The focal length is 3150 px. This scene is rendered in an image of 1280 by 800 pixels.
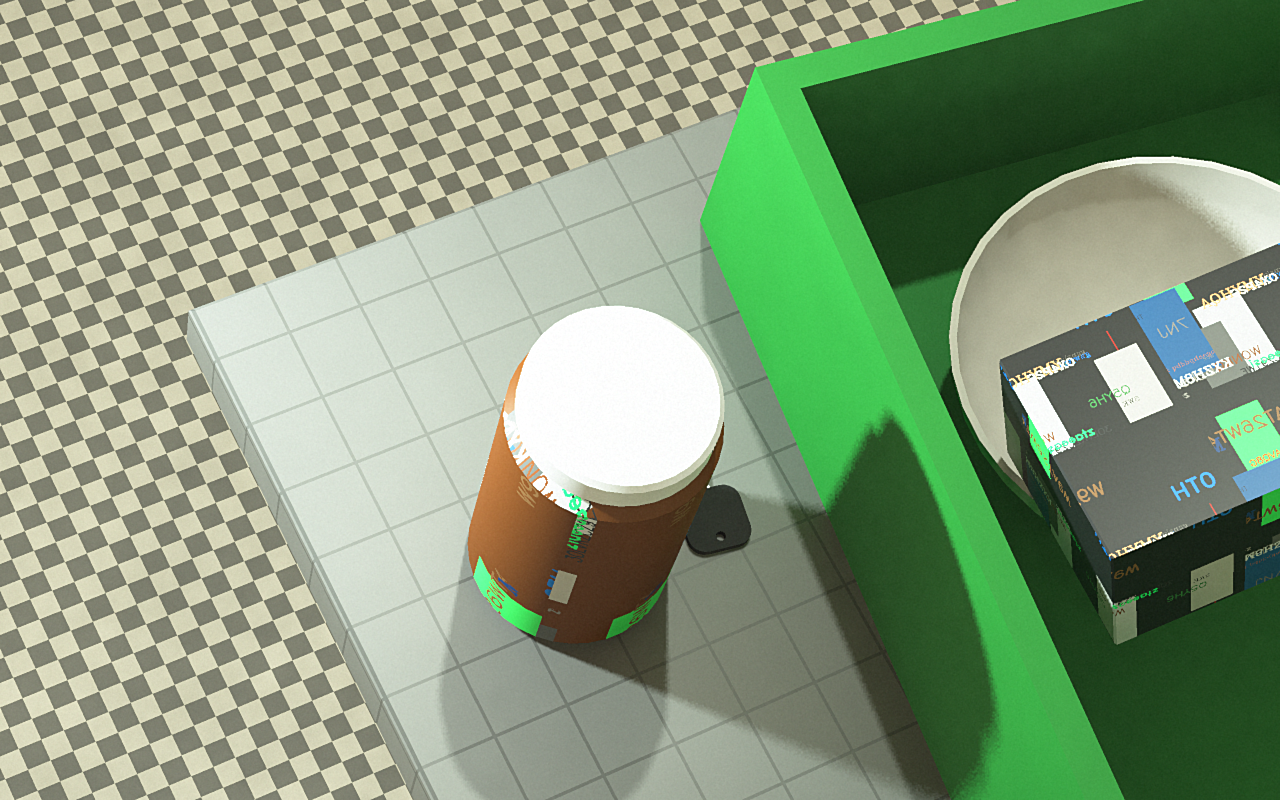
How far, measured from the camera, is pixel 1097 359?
1.151 meters

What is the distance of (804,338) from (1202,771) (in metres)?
0.229

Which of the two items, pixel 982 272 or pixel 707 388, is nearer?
pixel 707 388

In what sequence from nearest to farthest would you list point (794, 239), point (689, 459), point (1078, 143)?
point (689, 459) → point (794, 239) → point (1078, 143)

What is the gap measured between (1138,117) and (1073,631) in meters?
0.237

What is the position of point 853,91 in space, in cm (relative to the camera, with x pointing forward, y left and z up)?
(121.7, -8.2, 11.9)

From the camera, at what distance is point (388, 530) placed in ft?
4.007

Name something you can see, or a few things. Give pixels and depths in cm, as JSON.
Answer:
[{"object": "jar", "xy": [595, 473], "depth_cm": 108.9}]

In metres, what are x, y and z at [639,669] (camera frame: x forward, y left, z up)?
(1.213, 0.000, -0.104)

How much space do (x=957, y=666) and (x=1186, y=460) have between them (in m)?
0.117

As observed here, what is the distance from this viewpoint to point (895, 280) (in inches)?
51.30

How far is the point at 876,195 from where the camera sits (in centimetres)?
131.4

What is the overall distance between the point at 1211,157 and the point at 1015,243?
0.433ft

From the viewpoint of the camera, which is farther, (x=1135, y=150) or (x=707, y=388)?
(x=1135, y=150)

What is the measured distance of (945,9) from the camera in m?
2.452

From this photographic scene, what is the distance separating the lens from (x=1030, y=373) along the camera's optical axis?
1152 millimetres

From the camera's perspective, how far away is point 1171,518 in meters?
1.111

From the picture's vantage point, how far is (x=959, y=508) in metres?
1.129
